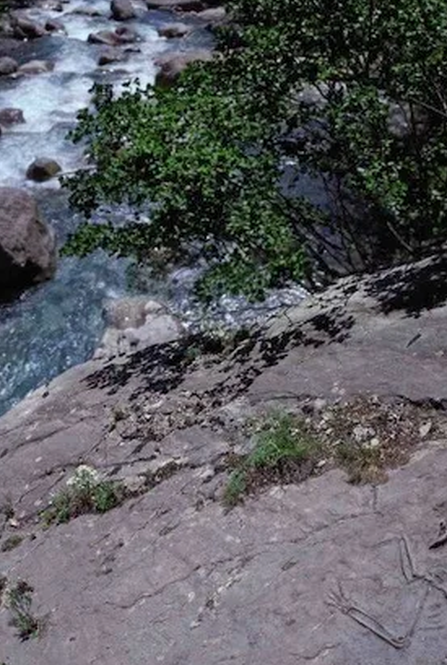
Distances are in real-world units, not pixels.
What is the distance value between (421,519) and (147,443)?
2666 millimetres

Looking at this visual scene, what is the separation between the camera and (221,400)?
21.2 feet

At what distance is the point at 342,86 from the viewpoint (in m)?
7.83

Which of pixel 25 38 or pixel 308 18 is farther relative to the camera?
pixel 25 38

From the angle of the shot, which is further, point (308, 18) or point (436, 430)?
point (308, 18)

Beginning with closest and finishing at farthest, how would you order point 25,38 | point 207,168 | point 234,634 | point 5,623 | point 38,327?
point 234,634 → point 5,623 → point 207,168 → point 38,327 → point 25,38

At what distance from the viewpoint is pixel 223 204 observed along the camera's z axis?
6.92 metres

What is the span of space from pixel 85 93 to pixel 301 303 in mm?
12319

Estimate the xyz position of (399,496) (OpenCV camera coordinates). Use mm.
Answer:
(1025, 957, 4584)

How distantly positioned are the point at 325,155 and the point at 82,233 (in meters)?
2.63

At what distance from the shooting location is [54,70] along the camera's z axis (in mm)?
20075

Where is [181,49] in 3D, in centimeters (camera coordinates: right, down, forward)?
(-122, -820, 2159)

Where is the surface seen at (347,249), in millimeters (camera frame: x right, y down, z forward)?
(1436, -973, 8919)

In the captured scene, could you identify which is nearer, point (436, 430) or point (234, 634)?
point (234, 634)

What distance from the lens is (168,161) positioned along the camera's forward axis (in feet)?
21.5

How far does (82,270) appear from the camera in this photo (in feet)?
38.6

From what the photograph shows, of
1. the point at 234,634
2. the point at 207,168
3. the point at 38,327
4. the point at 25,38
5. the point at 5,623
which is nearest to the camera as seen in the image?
the point at 234,634

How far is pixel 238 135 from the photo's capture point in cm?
715

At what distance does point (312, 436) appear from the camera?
5474mm

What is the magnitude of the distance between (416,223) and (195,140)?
9.85ft

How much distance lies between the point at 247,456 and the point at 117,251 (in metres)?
3.06

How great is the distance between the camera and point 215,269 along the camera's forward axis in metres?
6.84

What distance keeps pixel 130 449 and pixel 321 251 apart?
341 cm
